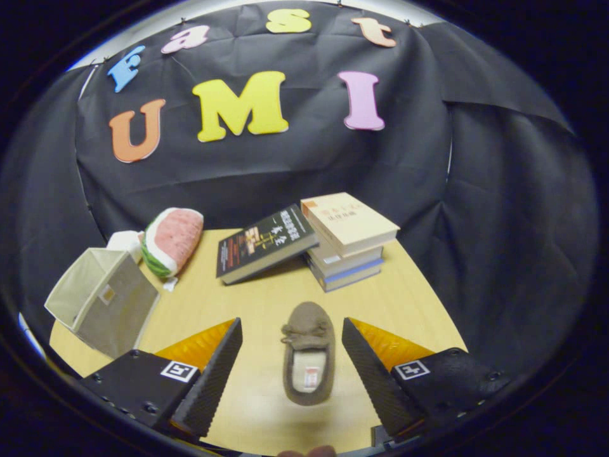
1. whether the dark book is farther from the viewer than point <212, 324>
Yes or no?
Yes
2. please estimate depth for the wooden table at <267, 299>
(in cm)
That's 43.6 centimeters.
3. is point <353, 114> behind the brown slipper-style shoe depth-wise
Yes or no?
Yes
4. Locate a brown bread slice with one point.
I don't see any brown bread slice in this image.
